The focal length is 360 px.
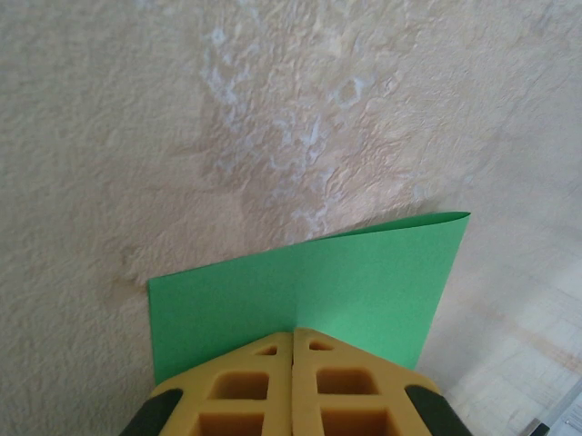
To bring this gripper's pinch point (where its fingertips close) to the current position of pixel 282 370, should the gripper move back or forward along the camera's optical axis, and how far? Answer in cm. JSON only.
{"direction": "back", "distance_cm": 2.3}

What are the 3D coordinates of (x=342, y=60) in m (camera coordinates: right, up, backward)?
(0.011, 0.031, -0.069)

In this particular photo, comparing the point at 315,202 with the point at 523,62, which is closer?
the point at 315,202

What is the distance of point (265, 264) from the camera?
3.07 inches

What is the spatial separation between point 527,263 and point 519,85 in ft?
0.366

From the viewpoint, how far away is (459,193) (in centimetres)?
11.6

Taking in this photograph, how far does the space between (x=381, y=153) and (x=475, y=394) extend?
0.696 feet

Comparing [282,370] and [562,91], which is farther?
[562,91]

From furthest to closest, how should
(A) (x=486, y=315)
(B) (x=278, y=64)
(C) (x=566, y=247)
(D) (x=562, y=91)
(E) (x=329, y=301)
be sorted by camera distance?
1. (C) (x=566, y=247)
2. (A) (x=486, y=315)
3. (D) (x=562, y=91)
4. (E) (x=329, y=301)
5. (B) (x=278, y=64)

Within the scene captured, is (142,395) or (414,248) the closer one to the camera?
(142,395)

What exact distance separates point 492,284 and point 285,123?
147 mm

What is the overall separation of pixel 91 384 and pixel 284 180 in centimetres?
5.3

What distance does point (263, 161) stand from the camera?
0.068 meters

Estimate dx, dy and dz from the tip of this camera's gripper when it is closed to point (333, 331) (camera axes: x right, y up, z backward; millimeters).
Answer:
(12, 1, -7)

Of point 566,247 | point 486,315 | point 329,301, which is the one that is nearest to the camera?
point 329,301

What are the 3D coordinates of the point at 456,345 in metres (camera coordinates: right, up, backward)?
(0.081, -0.062, -0.169)

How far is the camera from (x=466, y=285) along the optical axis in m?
0.148

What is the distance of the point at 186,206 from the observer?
6.2cm

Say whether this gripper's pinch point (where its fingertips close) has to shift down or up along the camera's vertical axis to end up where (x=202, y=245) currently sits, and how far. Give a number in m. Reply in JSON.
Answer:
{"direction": "up", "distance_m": 0.029}

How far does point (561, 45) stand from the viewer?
0.386ft

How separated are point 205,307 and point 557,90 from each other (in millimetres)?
144

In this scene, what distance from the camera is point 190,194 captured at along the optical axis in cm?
6.2

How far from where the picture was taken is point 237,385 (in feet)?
0.239

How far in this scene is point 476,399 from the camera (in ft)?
0.757

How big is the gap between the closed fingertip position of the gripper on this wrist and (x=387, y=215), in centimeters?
4.4

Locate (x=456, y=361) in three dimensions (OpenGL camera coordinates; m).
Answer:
(0.086, -0.074, -0.178)

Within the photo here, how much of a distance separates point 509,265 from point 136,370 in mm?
171
